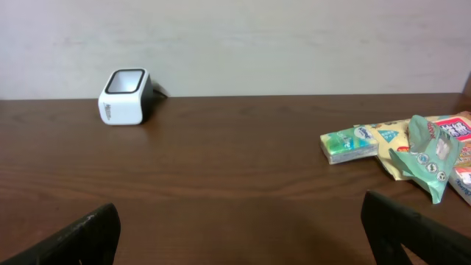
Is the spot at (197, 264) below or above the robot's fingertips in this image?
In the image, the spot at (197, 264) is below the robot's fingertips.
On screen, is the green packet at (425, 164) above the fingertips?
Yes.
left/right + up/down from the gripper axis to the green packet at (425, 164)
Move 10.1 in right and 4.0 in down.
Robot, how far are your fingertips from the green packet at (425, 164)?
Something like 13.4 in.
